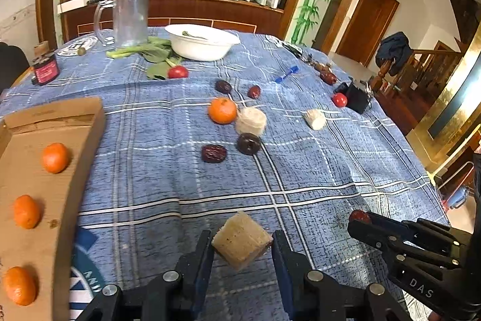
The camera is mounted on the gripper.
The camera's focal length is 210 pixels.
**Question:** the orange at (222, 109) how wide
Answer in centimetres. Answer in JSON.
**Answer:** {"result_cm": 3.5}

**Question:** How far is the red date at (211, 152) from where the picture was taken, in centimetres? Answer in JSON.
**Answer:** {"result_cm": 20.8}

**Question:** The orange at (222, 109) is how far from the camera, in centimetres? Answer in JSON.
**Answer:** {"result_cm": 23.7}

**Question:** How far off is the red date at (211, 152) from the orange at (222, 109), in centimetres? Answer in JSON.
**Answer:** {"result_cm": 6.3}

